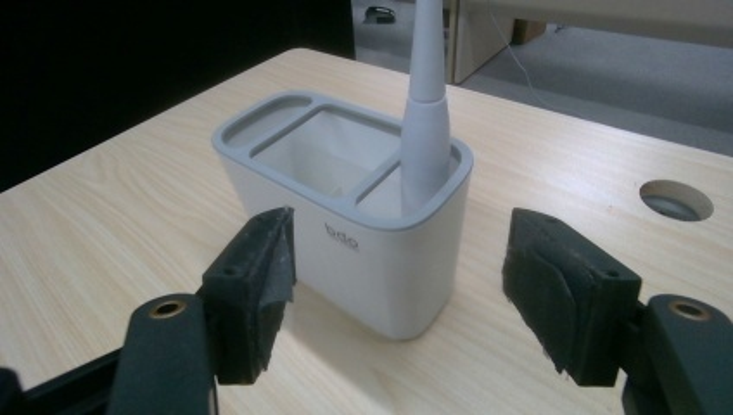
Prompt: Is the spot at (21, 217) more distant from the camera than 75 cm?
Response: Nope.

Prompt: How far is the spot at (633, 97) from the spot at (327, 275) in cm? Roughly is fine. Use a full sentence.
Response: Measured point to point, the spot at (633, 97) and the spot at (327, 275) are 185 cm apart.

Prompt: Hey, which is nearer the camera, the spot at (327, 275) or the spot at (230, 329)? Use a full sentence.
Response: Checking the spot at (327, 275) against the spot at (230, 329), the one with less depth is the spot at (230, 329).

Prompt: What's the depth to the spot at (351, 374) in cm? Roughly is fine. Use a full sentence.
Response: Measured from the camera, the spot at (351, 374) is 23 cm away.

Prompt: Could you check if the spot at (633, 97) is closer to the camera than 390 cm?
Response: Yep.

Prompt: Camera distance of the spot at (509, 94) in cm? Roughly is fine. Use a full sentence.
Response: Measured from the camera, the spot at (509, 94) is 170 cm away.

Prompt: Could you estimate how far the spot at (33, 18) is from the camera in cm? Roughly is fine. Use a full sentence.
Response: The distance from the camera to the spot at (33, 18) is 72 cm.

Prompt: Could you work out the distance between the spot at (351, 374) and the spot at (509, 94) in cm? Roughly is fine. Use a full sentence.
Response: The vector from the spot at (351, 374) to the spot at (509, 94) has a length of 172 cm.

